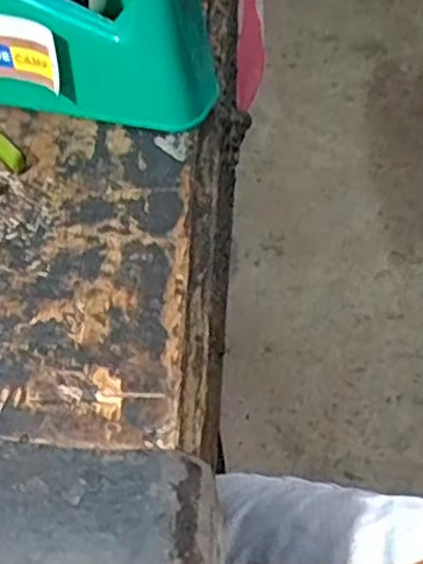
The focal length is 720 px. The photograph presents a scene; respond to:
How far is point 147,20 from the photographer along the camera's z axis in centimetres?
46.3

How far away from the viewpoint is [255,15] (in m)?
0.93

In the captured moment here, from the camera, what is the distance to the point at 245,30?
0.92 m

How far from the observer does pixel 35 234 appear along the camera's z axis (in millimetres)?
462

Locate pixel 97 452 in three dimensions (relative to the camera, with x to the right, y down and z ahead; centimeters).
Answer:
(-5.9, 8.8, 36.5)

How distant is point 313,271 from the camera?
4.802 feet

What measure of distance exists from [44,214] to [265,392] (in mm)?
843

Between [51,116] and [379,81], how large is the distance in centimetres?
152.8

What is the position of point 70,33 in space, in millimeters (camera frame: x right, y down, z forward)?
(-93, -162, 485)

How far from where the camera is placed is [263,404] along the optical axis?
4.071 ft

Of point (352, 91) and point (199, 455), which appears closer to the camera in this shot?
point (199, 455)

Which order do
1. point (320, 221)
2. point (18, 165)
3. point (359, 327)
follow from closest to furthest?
point (18, 165)
point (359, 327)
point (320, 221)

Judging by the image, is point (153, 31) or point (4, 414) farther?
point (153, 31)

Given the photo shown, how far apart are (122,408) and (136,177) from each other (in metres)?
0.17

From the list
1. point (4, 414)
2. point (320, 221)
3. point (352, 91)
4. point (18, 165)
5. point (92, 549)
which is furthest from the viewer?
point (352, 91)

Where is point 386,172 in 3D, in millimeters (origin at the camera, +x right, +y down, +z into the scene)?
(378, -234, 1636)

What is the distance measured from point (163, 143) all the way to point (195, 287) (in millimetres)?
118

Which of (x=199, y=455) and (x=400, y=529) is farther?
(x=400, y=529)

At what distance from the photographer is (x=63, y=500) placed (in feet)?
1.14

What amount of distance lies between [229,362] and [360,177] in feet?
1.96

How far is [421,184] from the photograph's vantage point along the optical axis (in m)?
1.61

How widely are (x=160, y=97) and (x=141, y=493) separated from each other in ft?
0.90

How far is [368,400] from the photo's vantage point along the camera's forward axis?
126.8cm
